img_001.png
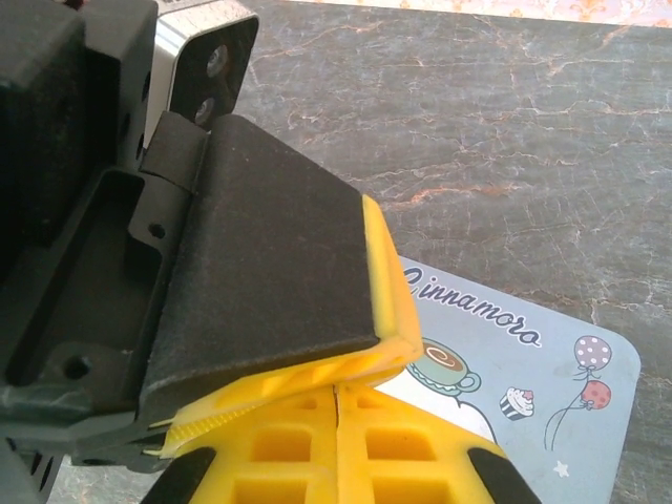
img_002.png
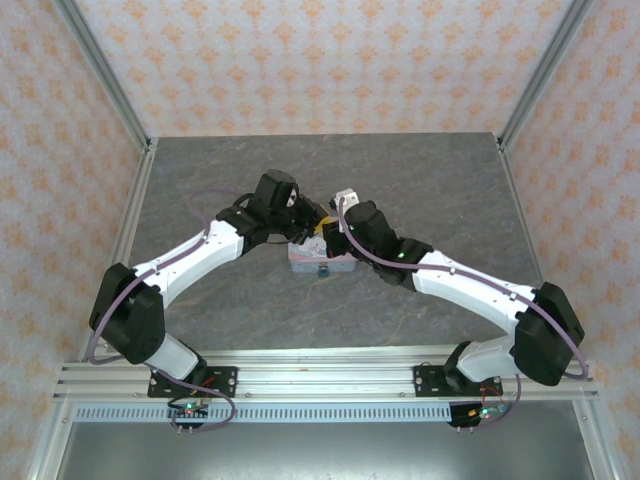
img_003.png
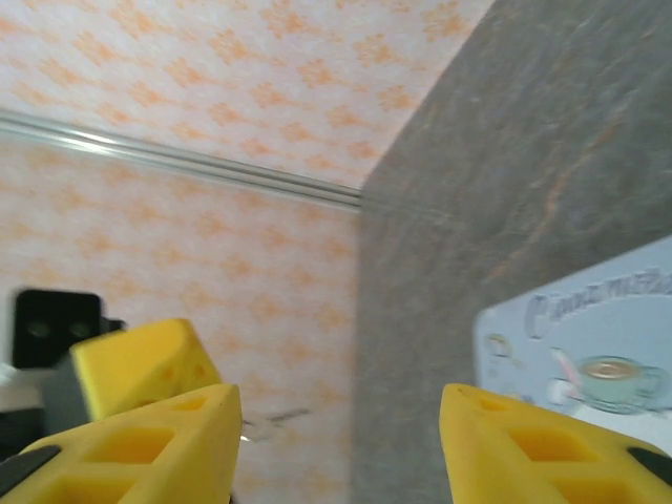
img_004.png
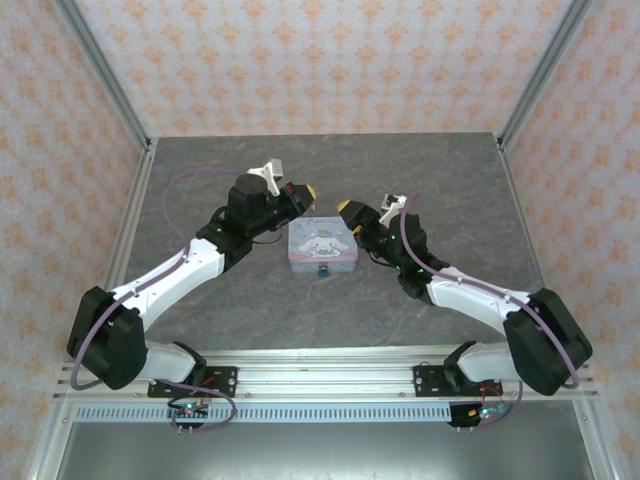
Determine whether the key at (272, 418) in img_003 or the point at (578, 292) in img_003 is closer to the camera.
The point at (578, 292) in img_003
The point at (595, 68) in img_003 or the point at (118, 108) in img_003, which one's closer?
The point at (595, 68) in img_003
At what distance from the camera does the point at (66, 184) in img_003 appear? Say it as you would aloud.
Twenty-nine inches
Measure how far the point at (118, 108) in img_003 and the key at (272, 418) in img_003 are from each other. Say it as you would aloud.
Twenty-three inches
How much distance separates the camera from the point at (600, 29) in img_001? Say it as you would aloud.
Seventeen inches
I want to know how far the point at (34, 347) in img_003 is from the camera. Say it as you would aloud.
Eight inches
